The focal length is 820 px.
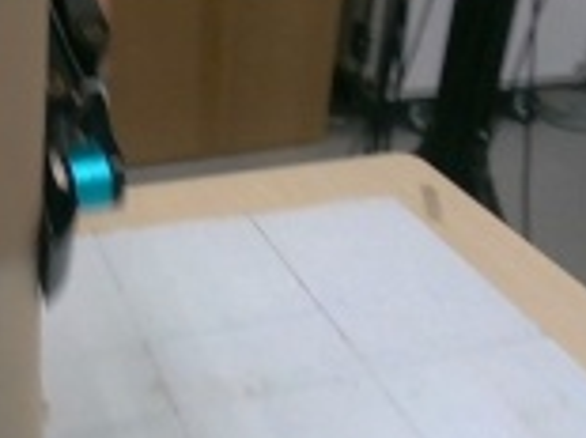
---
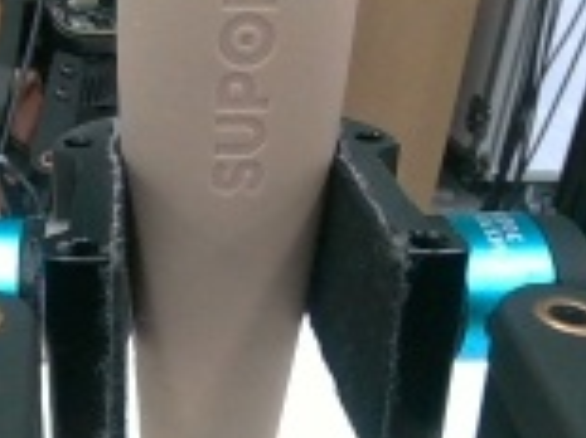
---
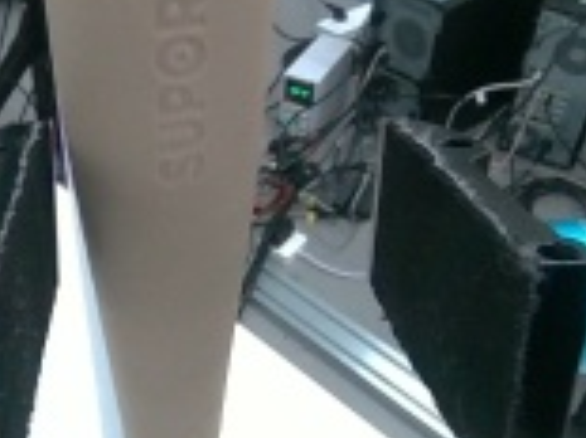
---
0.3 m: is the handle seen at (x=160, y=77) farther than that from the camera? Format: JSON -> {"estimate": false}
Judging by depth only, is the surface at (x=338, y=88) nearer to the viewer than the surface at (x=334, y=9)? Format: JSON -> {"estimate": true}
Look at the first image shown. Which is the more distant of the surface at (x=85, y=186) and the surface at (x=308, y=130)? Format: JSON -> {"estimate": "surface at (x=308, y=130)"}
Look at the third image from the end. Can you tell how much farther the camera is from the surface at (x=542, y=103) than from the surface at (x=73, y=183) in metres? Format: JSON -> {"estimate_m": 2.55}
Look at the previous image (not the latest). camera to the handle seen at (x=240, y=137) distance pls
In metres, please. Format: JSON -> {"estimate_m": 0.09}
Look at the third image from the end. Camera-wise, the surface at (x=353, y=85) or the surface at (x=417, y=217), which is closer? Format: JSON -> {"estimate": "surface at (x=417, y=217)"}
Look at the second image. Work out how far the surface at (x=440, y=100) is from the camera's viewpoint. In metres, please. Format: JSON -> {"estimate_m": 2.14}
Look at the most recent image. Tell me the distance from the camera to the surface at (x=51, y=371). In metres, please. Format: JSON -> {"estimate_m": 0.51}
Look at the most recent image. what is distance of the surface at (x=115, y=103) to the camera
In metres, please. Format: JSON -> {"estimate_m": 0.10}
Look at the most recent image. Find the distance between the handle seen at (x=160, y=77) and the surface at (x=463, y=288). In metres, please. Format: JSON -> {"estimate_m": 0.04}
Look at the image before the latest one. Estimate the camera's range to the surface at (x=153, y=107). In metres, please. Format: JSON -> {"estimate_m": 0.09}
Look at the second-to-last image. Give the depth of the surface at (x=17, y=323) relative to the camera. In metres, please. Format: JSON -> {"estimate_m": 0.07}
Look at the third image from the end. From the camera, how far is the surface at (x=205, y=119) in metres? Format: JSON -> {"estimate_m": 2.11}
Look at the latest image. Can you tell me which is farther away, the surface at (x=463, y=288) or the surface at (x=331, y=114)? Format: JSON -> {"estimate": "surface at (x=331, y=114)"}
